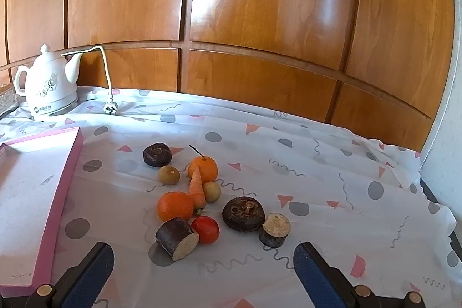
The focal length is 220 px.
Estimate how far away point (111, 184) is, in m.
0.274
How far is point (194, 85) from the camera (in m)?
0.501
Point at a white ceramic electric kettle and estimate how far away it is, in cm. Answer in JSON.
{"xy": [52, 76], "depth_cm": 39.5}
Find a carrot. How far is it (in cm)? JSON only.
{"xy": [194, 191], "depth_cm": 25.3}
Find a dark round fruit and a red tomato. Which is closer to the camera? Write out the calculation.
Dark round fruit: at (157, 155), depth ≈ 30.5 cm
Red tomato: at (207, 228), depth ≈ 21.3 cm
Depths: 21.3 < 30.5
Closer: red tomato
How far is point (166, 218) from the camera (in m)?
0.223
